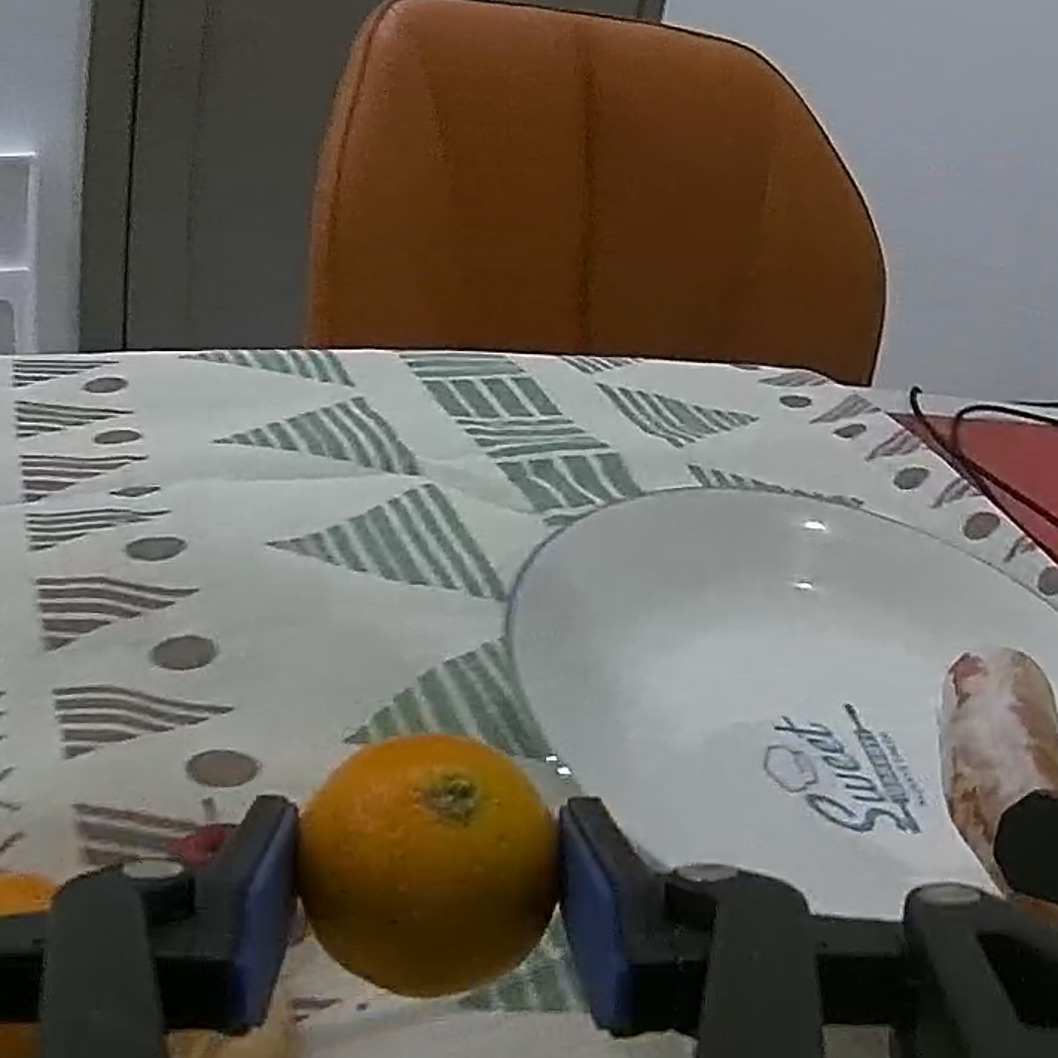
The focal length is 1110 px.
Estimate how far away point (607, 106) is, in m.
0.775
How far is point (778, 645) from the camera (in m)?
0.350
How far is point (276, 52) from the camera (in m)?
1.513
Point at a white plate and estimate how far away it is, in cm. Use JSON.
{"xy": [731, 665], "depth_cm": 34.0}
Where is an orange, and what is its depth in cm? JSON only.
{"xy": [426, 845], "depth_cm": 12.6}
